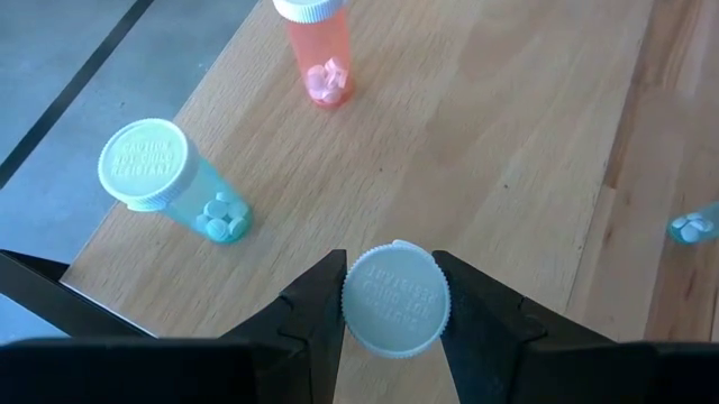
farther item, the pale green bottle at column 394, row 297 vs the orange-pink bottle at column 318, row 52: orange-pink bottle
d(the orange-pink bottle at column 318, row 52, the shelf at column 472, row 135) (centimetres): 8
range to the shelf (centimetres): 17
